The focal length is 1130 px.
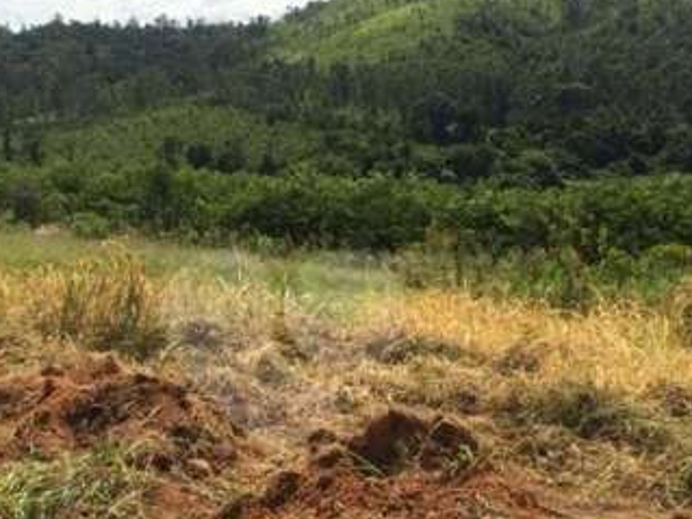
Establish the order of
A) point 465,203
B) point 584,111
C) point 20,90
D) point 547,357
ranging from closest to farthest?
1. point 547,357
2. point 465,203
3. point 584,111
4. point 20,90

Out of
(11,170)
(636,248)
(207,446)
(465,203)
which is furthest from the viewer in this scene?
(11,170)

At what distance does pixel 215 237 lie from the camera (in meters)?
17.4

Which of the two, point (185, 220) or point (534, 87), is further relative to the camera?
point (534, 87)

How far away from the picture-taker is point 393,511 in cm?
355

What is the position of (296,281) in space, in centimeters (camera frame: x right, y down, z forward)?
(-37, 16, 829)

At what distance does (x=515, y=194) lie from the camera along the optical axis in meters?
27.6

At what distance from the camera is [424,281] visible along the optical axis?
335 inches

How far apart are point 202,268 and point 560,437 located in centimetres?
384

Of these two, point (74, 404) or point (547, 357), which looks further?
point (547, 357)

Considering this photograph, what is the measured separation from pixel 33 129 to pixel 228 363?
66588mm

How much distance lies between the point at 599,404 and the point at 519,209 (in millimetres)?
17815

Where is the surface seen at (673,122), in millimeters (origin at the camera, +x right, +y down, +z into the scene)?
(17461, -7229, 62471)

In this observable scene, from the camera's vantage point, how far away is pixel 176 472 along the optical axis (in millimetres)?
3923

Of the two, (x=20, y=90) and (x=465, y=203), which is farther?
(x=20, y=90)

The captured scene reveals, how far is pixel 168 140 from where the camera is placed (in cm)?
6296

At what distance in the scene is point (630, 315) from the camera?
22.8 feet

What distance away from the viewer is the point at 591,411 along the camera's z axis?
4.86 meters

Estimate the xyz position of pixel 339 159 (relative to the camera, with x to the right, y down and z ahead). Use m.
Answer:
(-0.35, -4.99, 57.68)

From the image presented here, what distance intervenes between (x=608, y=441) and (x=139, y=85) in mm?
75889

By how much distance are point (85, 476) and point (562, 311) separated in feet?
13.6

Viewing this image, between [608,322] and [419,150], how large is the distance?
53739 mm

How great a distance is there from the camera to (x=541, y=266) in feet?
29.5
